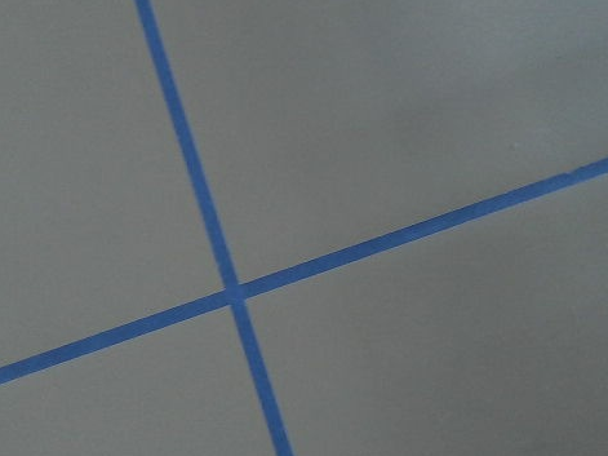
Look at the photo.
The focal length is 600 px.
**Question:** Can you tell if pixel (88, 207) is more than 160 millimetres away from the camera? True or false?
**Answer:** True.

**Question:** In this image, is pixel (469, 52) over 230 millimetres away from the camera? True or false?
**Answer:** True.

**Question:** Looking at this photo, what's the depth of pixel (464, 47)?
**Answer:** Around 416 millimetres.

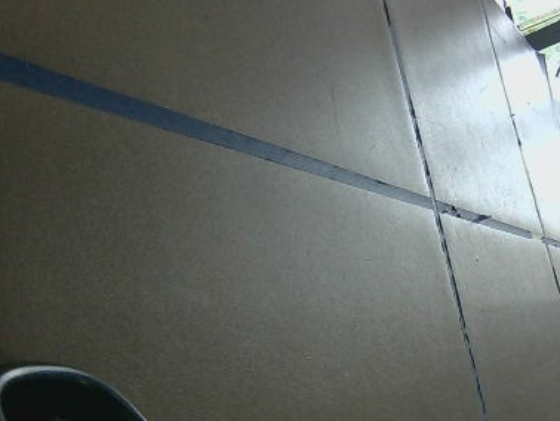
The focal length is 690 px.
**Question:** Can you tell if pixel (380, 224) is more than 200 millimetres away from the camera? True or false?
**Answer:** True.

**Question:** In this image, is pixel (154, 315) over 140 millimetres away from the camera? True or false?
**Answer:** True.

**Question:** Looking at this photo, what's the depth of pixel (316, 11)?
**Answer:** Around 458 millimetres.

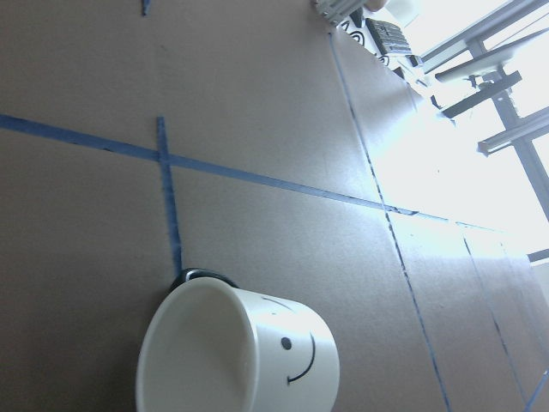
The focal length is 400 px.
**Question:** Can you tell if pixel (381, 48) is more than 600 millimetres away from the camera? True or false?
**Answer:** True.

**Question:** In this image, is pixel (256, 355) over 300 millimetres away from the camera? True or false?
**Answer:** False.

**Question:** Looking at this photo, what's the depth of pixel (439, 188)?
**Answer:** Around 900 millimetres.

